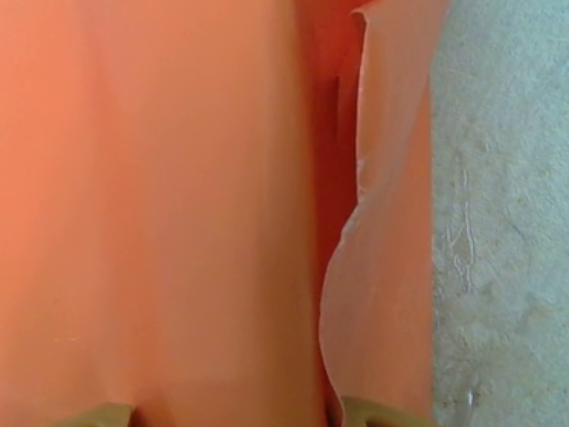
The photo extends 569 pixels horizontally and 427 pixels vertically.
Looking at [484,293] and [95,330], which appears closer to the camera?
[95,330]

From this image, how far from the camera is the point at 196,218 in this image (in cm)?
7.8

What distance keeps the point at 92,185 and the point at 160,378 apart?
3.7cm

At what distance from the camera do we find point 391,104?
0.305 feet

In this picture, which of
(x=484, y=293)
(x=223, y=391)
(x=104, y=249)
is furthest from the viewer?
(x=484, y=293)

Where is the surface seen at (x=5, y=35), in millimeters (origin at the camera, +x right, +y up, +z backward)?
(-59, 38, -121)

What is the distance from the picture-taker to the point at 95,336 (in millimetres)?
94

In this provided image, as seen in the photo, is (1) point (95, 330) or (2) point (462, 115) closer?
(1) point (95, 330)

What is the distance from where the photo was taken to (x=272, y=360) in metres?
0.073

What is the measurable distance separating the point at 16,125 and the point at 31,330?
0.041 metres

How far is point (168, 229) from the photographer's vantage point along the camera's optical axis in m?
0.080

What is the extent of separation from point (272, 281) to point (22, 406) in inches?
2.28

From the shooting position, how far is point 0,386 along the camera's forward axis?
4.05 inches

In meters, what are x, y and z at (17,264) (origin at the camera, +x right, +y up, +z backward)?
(-0.050, -0.010, -0.107)

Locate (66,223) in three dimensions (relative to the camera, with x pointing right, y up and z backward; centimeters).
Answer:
(-3.9, -0.2, -10.3)

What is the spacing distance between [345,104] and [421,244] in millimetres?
63

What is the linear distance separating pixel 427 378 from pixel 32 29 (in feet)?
0.373

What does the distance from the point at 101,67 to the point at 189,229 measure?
3.6 centimetres

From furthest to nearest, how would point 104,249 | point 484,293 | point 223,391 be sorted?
1. point 484,293
2. point 104,249
3. point 223,391

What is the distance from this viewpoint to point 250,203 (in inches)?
2.98

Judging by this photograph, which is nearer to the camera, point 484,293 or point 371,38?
point 371,38

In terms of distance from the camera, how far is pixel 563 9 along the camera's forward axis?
13.8 cm

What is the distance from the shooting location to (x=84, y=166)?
3.96 inches
